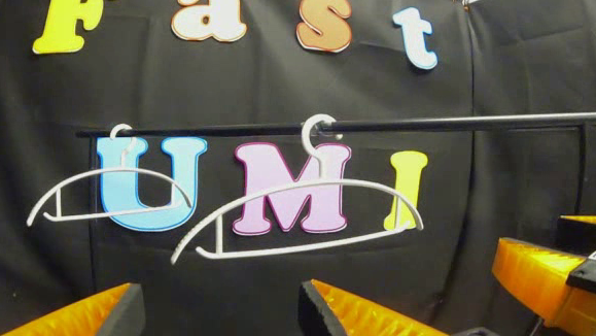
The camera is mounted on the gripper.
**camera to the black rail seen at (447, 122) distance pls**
~38.0 centimeters

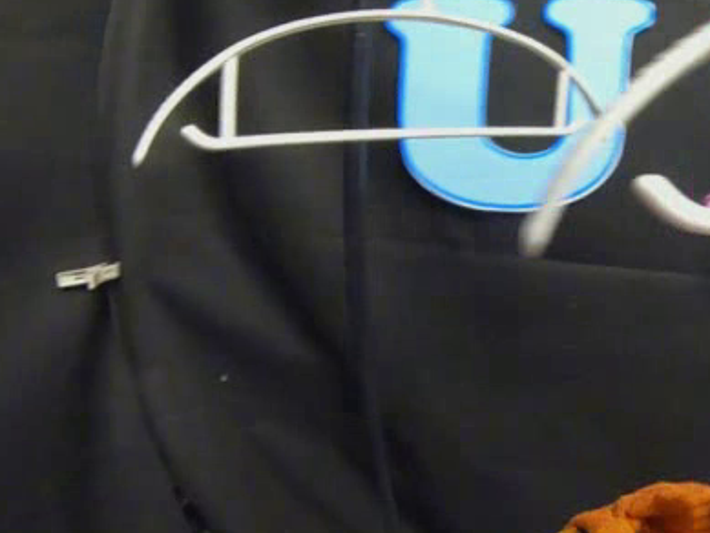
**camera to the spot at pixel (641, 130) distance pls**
~57.7 centimeters

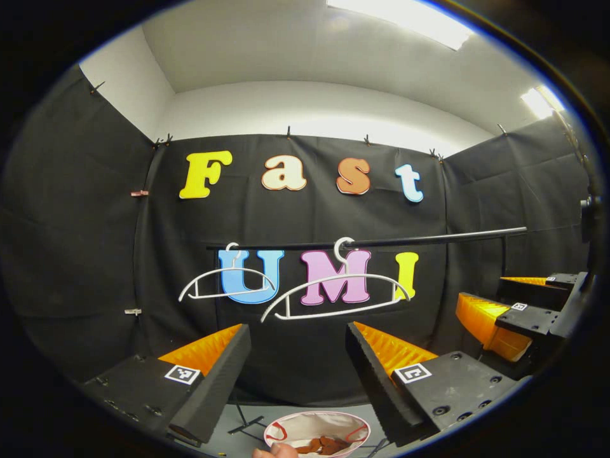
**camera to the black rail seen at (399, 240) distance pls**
~39.8 centimeters

